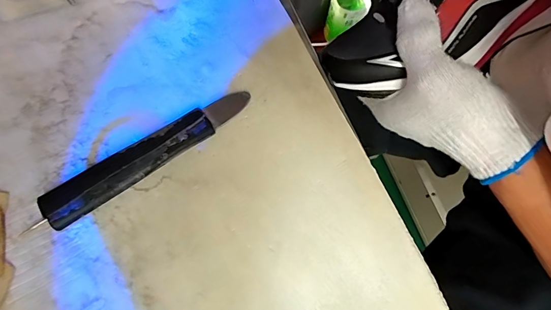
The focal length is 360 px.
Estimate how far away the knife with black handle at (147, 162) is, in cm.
27.0
